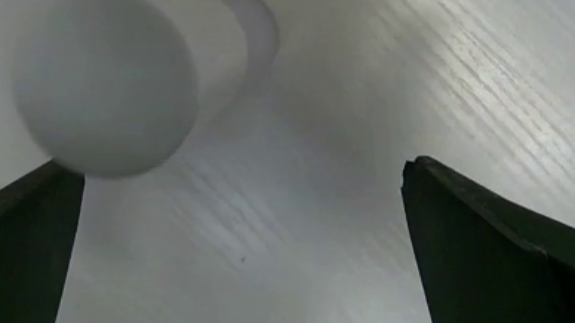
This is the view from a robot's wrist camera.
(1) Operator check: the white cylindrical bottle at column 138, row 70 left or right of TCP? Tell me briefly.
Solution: That's left.
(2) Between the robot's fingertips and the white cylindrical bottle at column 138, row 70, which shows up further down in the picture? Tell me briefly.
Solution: The robot's fingertips are further down in the picture.
